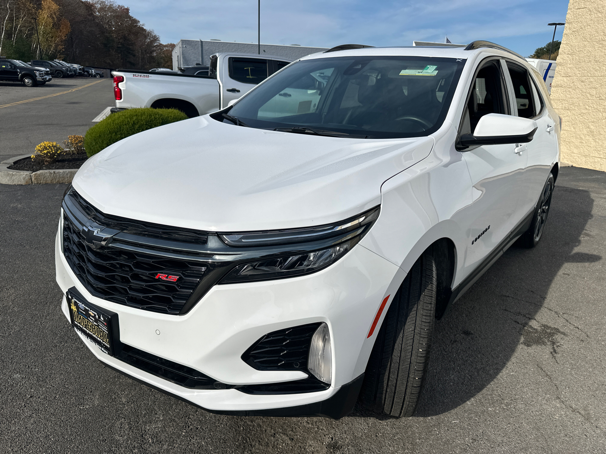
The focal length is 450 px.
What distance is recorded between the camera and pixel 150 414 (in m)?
2.22

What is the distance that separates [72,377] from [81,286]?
81 cm

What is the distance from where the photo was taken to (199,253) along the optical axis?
1614 mm

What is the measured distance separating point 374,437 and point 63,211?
1.87 meters

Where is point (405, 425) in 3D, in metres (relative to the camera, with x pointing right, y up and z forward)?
(0.50, -0.97, 2.21)

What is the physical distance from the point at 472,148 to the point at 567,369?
4.76 feet

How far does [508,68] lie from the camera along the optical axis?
3422mm

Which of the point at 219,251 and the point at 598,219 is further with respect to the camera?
the point at 598,219

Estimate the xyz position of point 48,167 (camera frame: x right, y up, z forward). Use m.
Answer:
(-3.76, 0.87, 6.68)

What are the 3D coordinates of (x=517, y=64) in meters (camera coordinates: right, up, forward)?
(1.76, 1.33, 3.71)

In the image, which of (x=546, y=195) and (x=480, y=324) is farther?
(x=546, y=195)

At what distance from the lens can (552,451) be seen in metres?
2.07

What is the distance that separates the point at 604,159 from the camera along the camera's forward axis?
33.4 ft

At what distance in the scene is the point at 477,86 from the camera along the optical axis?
291 cm

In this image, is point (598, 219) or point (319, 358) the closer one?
point (319, 358)

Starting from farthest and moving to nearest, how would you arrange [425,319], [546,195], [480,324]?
1. [546,195]
2. [480,324]
3. [425,319]

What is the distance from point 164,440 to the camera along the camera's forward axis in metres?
2.07

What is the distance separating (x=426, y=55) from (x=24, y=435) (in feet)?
10.2

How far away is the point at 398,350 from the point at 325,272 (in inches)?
25.1

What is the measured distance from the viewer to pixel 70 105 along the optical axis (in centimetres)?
1927

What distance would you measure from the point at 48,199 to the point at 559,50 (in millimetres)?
11357

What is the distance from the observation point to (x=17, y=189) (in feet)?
19.7

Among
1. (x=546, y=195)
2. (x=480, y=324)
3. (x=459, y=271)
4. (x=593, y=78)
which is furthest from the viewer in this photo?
(x=593, y=78)
